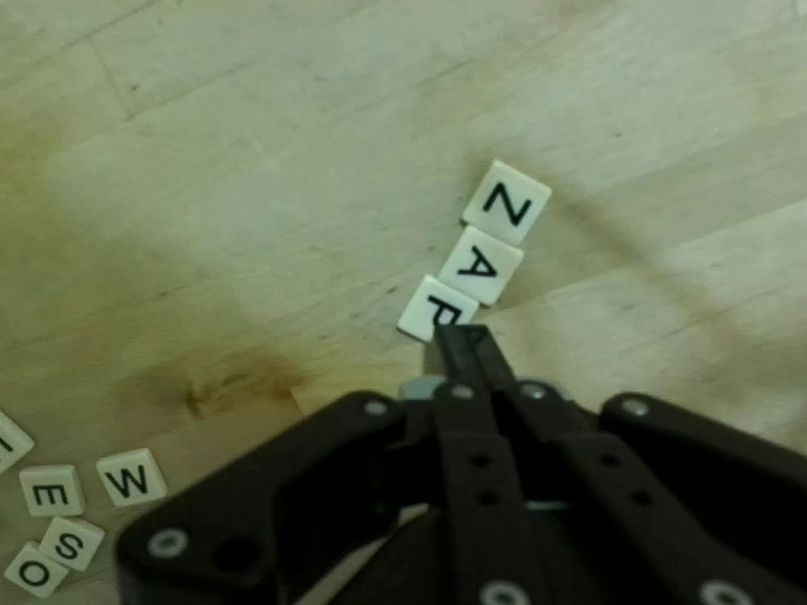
Prompt: In the real world, how wide is the block at pixel (508,202)? Tell me briefly.
Response: 1.9 centimetres

